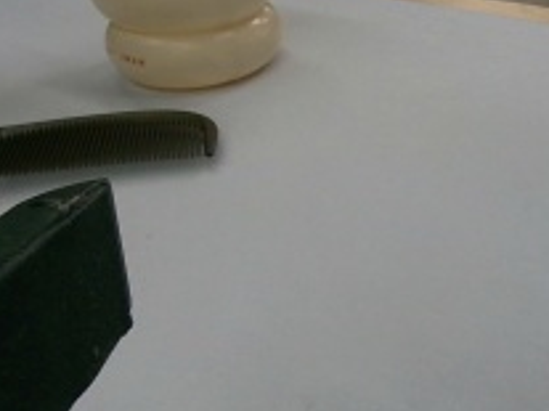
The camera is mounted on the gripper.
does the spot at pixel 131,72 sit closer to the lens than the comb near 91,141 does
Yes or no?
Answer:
No
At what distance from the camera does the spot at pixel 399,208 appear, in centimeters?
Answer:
About 22.6 centimeters
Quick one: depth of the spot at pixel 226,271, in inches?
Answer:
About 8.2 inches
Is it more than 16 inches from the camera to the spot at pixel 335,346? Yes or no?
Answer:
No
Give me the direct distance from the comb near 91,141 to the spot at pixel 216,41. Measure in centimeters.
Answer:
About 9.0 centimeters
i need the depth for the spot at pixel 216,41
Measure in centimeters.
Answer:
About 32.3 centimeters
